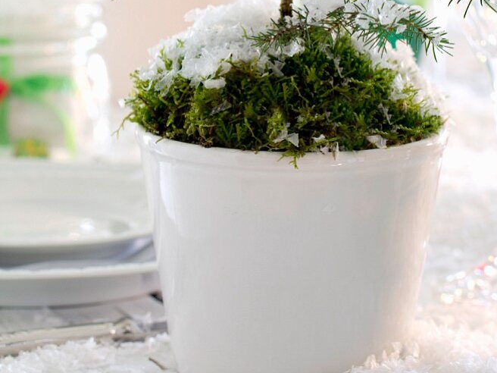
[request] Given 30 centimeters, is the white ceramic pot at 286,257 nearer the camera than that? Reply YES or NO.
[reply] NO.
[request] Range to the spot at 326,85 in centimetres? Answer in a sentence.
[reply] From where the picture was taken, the spot at 326,85 is about 59.2 centimeters away.
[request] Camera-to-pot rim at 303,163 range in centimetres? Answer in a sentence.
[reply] From the lens, the pot rim at 303,163 is about 57.5 centimeters away.
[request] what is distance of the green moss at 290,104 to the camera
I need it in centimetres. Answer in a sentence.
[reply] The camera sees the green moss at 290,104 at a depth of 58.4 centimeters.
